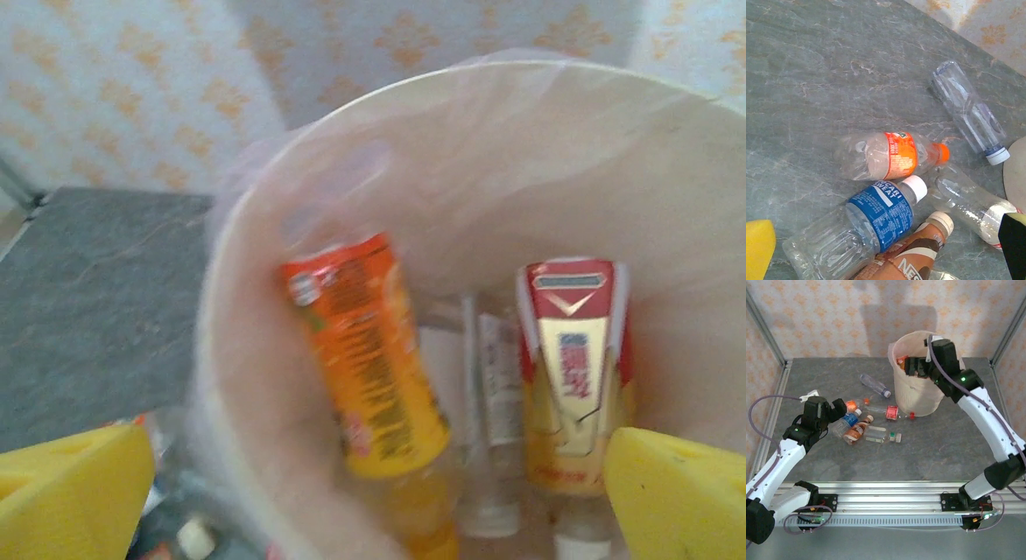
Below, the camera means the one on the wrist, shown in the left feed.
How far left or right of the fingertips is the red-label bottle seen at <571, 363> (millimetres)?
right by 113 mm
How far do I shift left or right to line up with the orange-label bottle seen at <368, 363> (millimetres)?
left by 5 mm
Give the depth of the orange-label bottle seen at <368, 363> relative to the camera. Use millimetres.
228 mm
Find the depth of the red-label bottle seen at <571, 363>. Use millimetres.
265 mm
